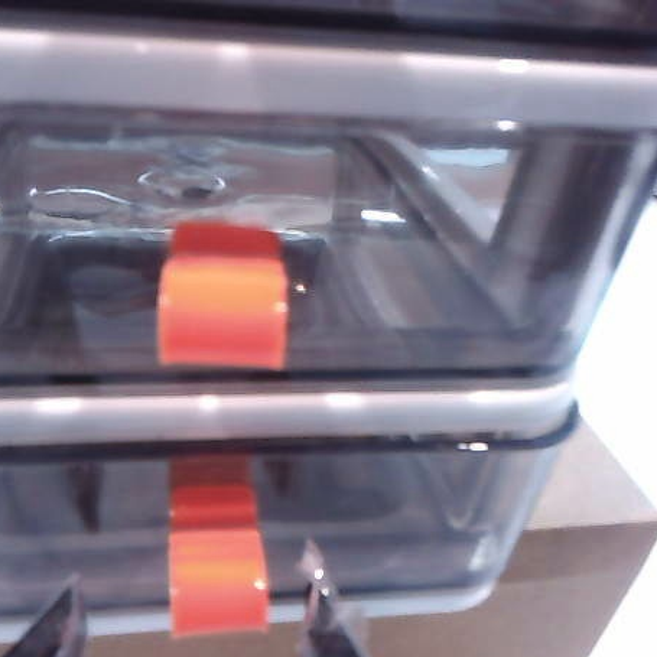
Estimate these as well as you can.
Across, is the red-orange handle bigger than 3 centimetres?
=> no
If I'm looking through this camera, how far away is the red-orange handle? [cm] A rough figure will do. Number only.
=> 11
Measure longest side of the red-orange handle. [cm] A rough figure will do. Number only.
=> 3
